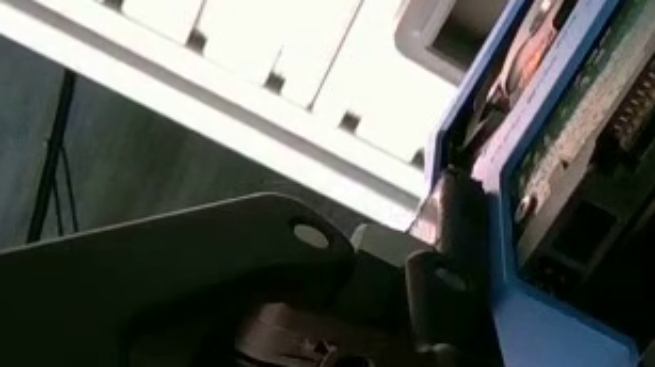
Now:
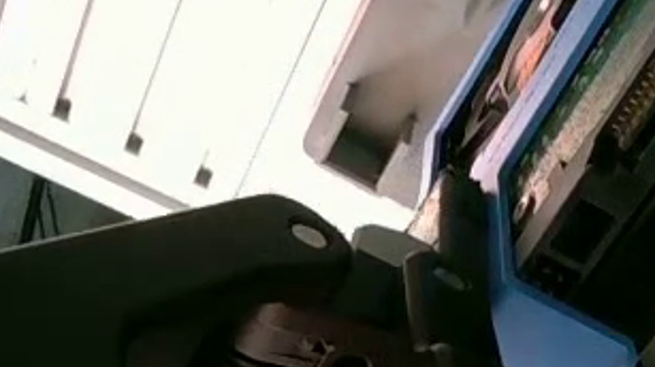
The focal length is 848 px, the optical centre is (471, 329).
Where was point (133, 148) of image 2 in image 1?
[195, 45]
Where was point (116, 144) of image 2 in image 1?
[175, 40]
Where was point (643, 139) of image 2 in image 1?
moved
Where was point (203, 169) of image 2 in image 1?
[274, 75]
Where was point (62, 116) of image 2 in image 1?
[114, 6]
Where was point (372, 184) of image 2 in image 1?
hidden
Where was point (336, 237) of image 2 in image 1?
on the gripper
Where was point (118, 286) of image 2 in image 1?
on the gripper
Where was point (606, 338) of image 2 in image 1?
moved
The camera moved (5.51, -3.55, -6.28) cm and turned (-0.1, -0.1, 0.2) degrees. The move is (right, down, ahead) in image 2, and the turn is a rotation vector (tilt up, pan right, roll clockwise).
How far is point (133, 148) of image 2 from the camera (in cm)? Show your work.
In image 1: (195, 45)
Lens distortion: small
Corrected for the turn = (195, 45) rotated by (0.1, 0.1, -0.2) degrees = (195, 44)
Shift in y = 44 − 148 = -104 px
Pixels from centre = 44 − 329 = -285 px
Depth = (focal length × move down − pixels from centre × move ahead) ÷ shift = (848 × (-3.55) − (-285) × (-6.28)) ÷ (-104) = (-3010.4 − 1789.8) ÷ (-104) = -4800.2 ÷ (-104) = 46.2 cm
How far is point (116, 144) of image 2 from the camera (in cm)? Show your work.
In image 1: (175, 40)
Lens distortion: small
Corrected for the turn = (175, 40) rotated by (0.1, 0.1, -0.2) degrees = (175, 40)
Shift in y = 40 − 144 = -104 px
Pixels from centre = 40 − 329 = -289 px
Depth = (focal length × move down − pixels from centre × move ahead) ÷ shift = (848 × (-3.55) − (-289) × (-6.28)) ÷ (-104) = (-3010.4 − 1814.92) ÷ (-104) = -4825.32 ÷ (-104) = 46.4 cm
